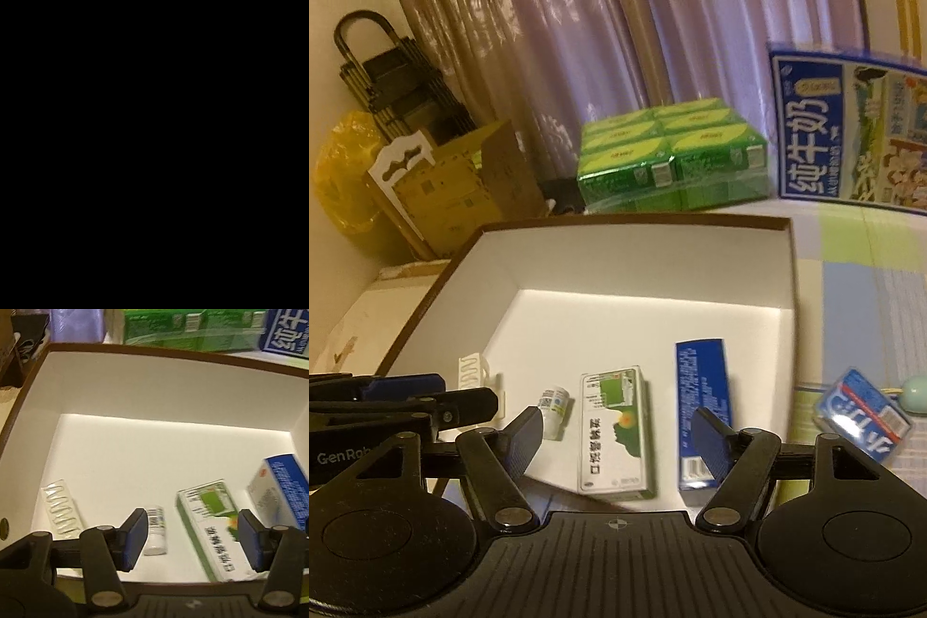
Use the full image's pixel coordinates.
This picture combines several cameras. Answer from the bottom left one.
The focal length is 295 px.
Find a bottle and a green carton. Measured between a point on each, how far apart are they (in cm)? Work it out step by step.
Bottle: pixel (156, 529), depth ≈ 28.2 cm
Green carton: pixel (214, 531), depth ≈ 28.4 cm
Offset in the image plane ≈ 5.8 cm
Depth offset = 28.4 - 28.2 = 0.2 cm
Total distance = √(offset in the image plane² + depth offset²) = √(5.8² + 0.2²) = 5.8 cm
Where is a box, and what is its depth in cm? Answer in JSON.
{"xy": [16, 413], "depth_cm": 23.3}
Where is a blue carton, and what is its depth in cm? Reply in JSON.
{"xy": [287, 494], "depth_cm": 28.4}
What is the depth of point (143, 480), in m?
0.341
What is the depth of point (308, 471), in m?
0.374
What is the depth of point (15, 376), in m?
1.056
